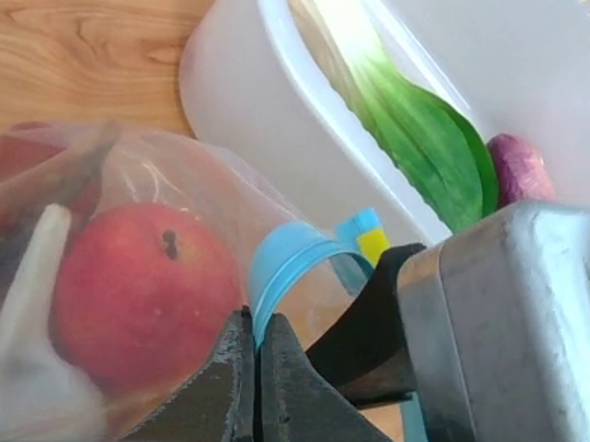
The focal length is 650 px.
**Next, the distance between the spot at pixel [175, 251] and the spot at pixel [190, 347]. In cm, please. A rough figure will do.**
4 centimeters

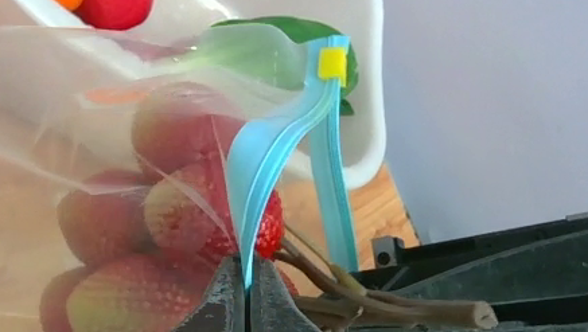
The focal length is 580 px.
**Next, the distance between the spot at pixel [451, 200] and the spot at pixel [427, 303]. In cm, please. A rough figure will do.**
63 centimeters

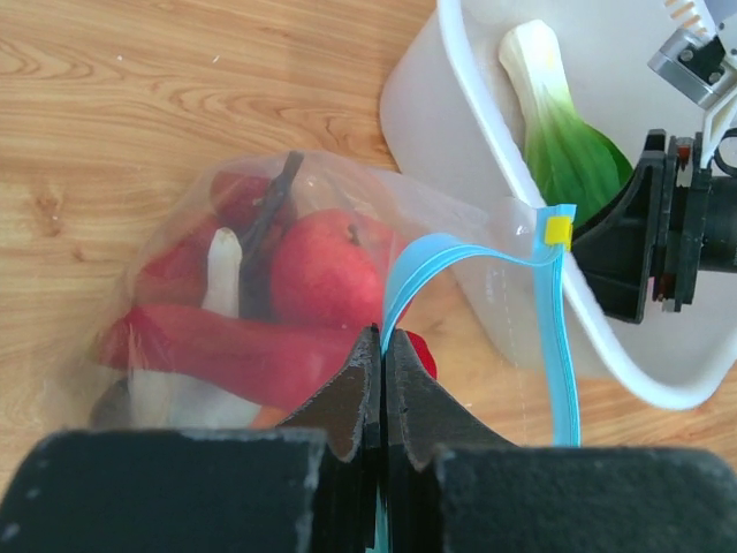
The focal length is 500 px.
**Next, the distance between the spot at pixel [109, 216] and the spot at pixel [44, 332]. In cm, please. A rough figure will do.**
8 centimeters

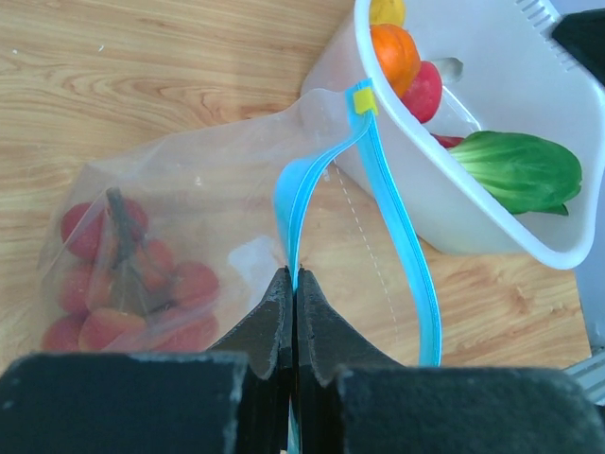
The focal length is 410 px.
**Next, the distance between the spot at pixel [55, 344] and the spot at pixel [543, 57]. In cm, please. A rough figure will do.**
58 centimeters

